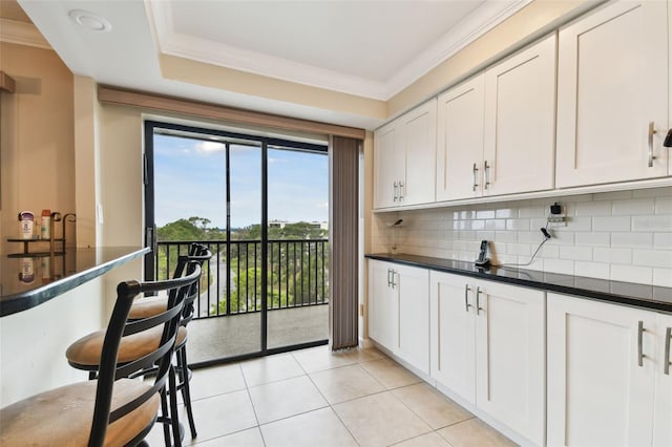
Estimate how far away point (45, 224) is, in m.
1.97
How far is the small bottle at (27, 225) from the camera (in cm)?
187.1
